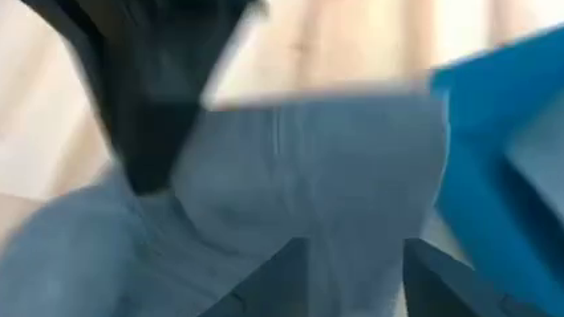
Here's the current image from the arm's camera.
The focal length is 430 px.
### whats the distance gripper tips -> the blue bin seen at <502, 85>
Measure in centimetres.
approx. 21.8 centimetres

